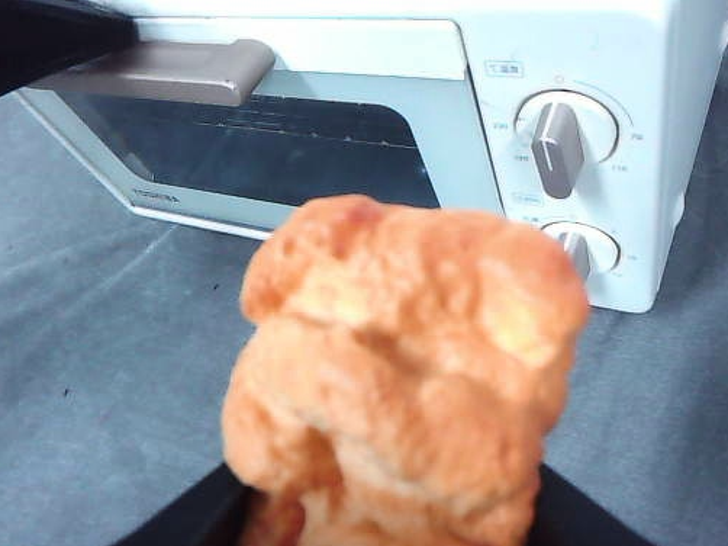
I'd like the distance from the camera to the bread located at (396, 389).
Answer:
approximately 7.9 centimeters
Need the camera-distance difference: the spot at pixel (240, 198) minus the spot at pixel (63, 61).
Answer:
approximately 14.4 centimeters
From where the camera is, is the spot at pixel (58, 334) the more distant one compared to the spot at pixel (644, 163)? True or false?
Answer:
true
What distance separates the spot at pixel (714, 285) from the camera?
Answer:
approximately 34.4 centimeters
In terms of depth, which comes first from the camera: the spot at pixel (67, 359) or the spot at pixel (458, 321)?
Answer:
the spot at pixel (458, 321)
